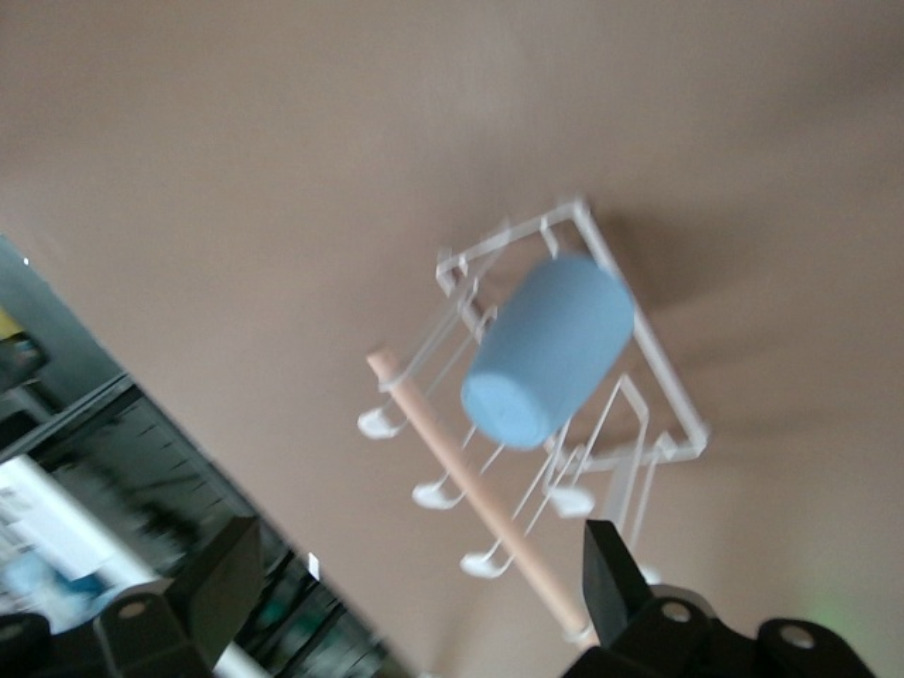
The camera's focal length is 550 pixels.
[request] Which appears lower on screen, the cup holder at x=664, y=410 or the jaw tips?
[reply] The jaw tips
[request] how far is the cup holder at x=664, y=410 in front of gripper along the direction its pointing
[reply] 274 millimetres
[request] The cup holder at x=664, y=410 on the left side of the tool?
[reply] Nope
